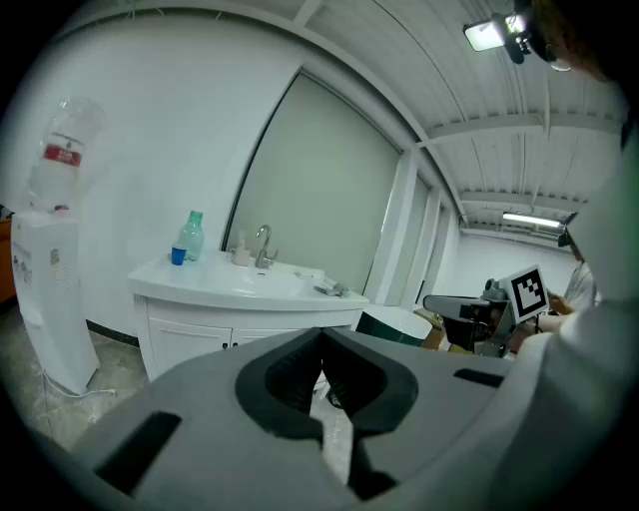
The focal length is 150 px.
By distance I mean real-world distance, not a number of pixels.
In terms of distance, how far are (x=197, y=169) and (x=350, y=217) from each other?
1.260 m

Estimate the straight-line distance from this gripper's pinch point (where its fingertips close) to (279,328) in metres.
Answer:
0.515

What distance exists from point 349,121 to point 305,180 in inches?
34.40

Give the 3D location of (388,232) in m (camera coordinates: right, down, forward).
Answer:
(0.815, -0.270, 1.678)

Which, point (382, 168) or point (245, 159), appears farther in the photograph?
point (382, 168)

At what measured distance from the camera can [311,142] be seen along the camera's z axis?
1.072 metres

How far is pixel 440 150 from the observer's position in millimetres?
1578

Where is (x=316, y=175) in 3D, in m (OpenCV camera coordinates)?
(-0.032, -0.657, 1.153)

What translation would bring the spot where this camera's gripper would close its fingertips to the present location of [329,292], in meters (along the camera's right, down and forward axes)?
(0.046, 0.153, 0.685)

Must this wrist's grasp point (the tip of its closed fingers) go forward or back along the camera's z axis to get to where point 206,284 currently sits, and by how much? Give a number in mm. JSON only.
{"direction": "forward", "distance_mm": 309}

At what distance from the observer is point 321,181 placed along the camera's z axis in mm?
1190

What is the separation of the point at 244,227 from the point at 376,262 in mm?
1446

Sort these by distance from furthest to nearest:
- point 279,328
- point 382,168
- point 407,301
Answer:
point 407,301 → point 382,168 → point 279,328

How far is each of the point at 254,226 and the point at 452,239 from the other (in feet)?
13.295

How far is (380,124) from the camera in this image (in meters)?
1.379

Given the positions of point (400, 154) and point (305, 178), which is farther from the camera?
point (400, 154)

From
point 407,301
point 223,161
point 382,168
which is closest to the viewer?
point 223,161

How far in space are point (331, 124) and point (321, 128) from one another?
13.8 centimetres

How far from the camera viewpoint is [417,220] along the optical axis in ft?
7.144

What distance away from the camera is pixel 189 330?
1.205 ft

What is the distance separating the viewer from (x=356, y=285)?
5.396 feet

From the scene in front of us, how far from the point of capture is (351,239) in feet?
4.822

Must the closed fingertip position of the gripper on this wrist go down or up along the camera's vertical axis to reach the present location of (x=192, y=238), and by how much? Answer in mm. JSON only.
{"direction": "up", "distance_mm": 133}

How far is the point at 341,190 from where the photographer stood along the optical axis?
130.8 cm

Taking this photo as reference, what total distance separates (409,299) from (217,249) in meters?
2.683

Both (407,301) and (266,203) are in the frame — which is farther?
(407,301)

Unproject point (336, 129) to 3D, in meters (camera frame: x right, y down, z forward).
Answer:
(0.159, -1.175, 1.162)
